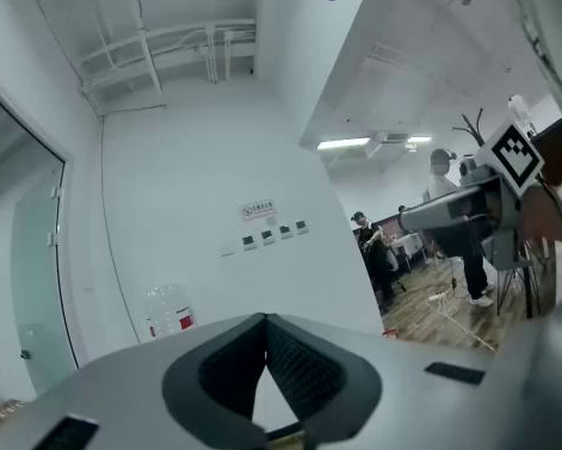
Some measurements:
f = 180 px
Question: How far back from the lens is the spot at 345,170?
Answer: 176.0in, roughly.

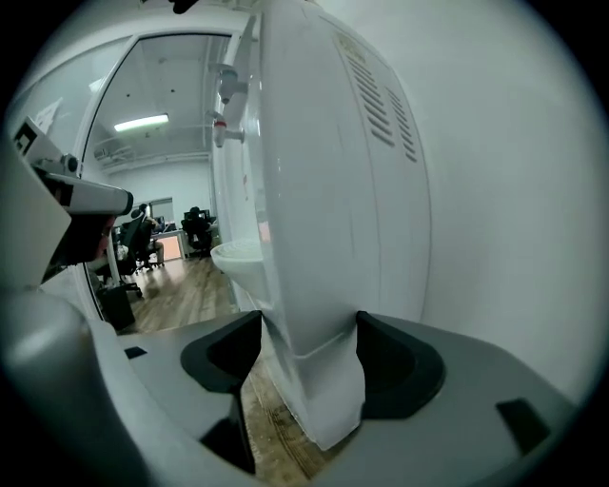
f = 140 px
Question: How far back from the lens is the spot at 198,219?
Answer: 110.2in, roughly.

